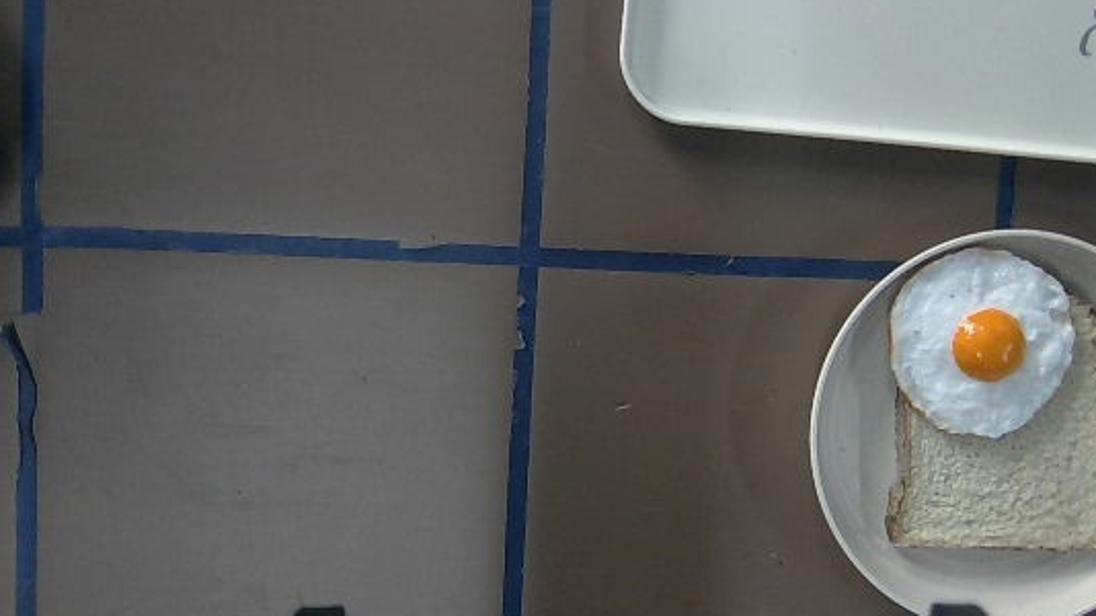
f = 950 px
Would the horizontal pixel coordinate of the centre be larger than that of the plate at pixel column 1027, row 588? Answer: no
If the plate at pixel column 1027, row 588 were pushed a little toward the left edge of the frame, would it get farther from the centre? Answer: no
Suppose another picture is butted against this photo's right edge. Is the fried egg at pixel column 982, row 325 nearer that shared border than the opposite edge? Answer: yes
